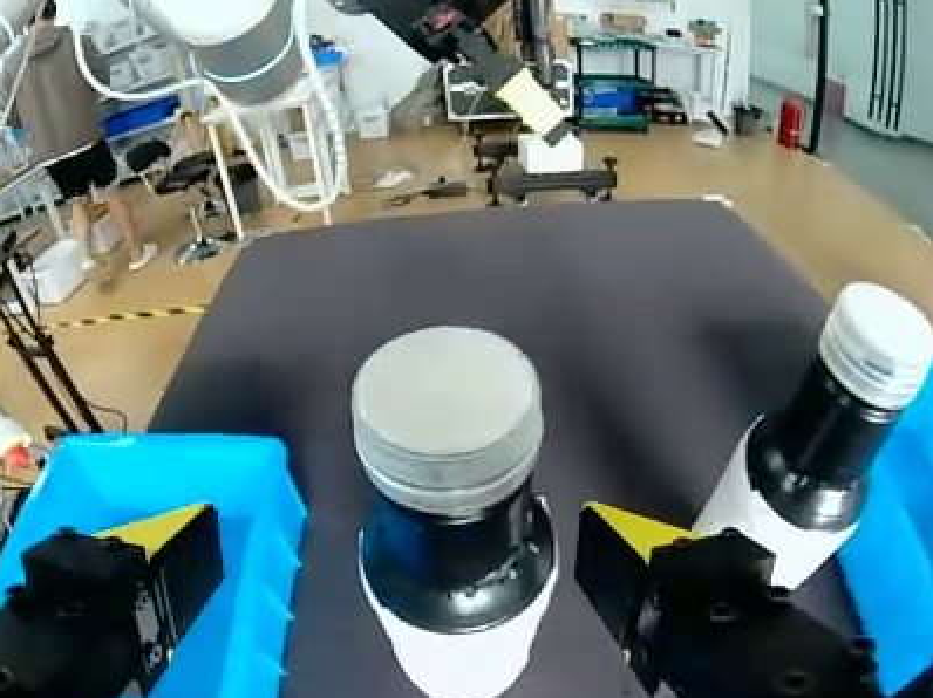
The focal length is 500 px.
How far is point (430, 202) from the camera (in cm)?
254.9
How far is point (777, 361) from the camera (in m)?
0.356
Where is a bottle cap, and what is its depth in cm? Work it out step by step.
Pixel: (444, 394)
Opposite edges: (356, 430), (540, 413)
Apparent size = sqrt((540 - 356)^2 + (430 - 413)^2) = 185 px
True size: about 3.6 cm
Distance from the camera = focal length * true size / apparent size = 500 * 3.6 / 185 = 9.7 cm
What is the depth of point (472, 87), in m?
3.197
